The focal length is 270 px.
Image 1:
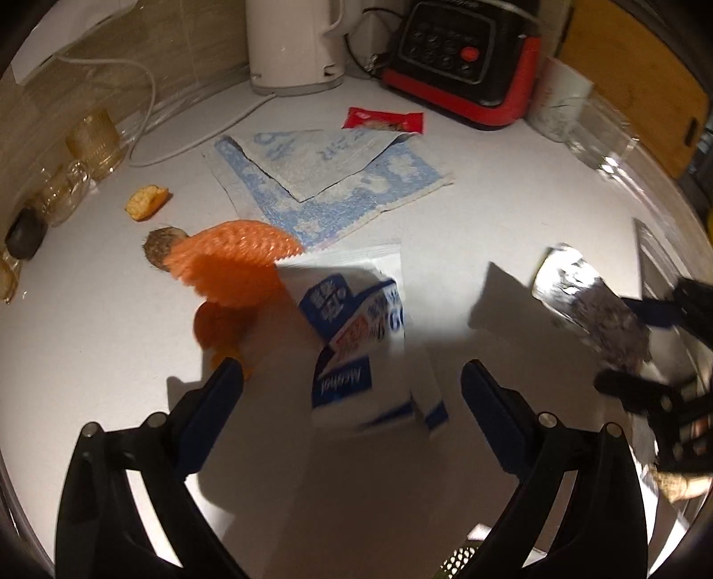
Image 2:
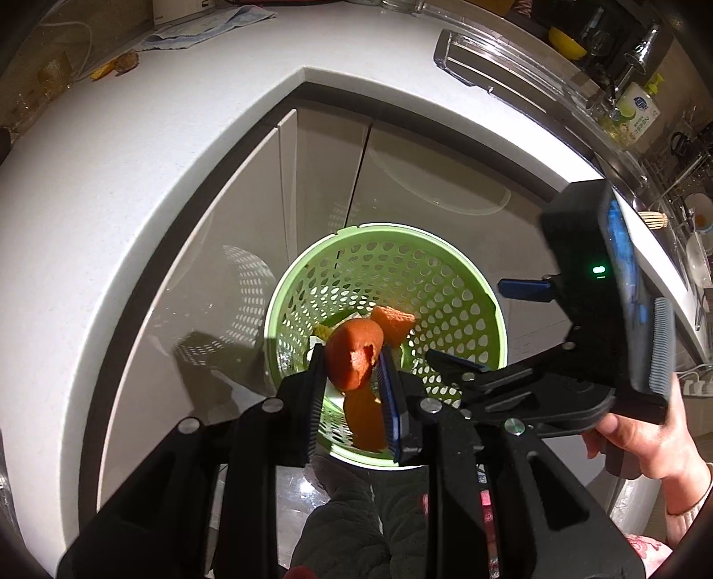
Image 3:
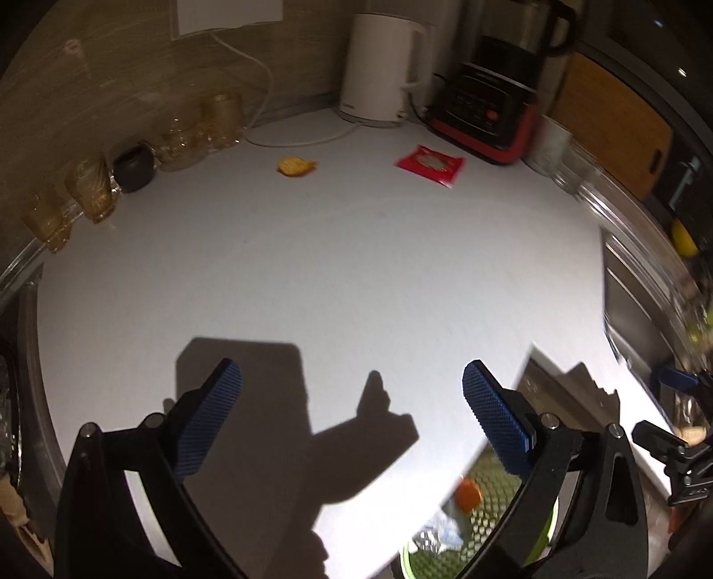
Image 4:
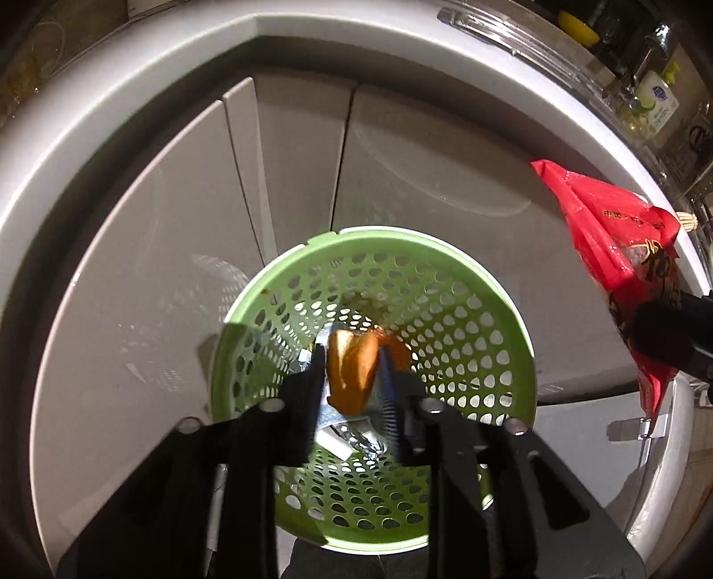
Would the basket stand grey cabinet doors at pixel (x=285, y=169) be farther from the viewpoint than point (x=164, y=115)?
Yes.
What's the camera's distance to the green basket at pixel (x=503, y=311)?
22.3 centimetres.
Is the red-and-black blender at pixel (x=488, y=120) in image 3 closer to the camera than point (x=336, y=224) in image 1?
No.
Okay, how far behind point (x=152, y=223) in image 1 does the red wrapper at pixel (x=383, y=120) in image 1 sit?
7.2 centimetres.
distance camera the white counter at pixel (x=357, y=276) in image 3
25.1 centimetres.
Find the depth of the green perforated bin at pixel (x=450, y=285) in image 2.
34.5 centimetres.
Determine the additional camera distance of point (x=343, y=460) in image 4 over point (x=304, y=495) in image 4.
14.9 centimetres.
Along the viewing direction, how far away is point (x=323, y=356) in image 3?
20.2 centimetres.
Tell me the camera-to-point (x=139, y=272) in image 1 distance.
17.0 centimetres.
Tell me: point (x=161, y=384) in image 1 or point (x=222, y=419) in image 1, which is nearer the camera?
Point (x=222, y=419) in image 1.
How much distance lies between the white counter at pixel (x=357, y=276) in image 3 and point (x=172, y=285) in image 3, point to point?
17.9 centimetres.
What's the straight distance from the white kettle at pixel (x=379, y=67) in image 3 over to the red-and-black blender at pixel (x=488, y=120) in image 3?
23.2 centimetres.
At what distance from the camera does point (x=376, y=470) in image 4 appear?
29.5 centimetres.
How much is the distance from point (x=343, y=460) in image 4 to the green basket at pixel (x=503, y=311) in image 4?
29.1 centimetres.
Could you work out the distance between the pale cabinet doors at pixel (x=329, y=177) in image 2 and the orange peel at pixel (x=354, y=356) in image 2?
27.1 centimetres.
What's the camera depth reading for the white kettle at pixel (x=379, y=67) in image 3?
38.6 centimetres.
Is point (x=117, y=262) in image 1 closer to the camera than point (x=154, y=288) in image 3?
Yes.
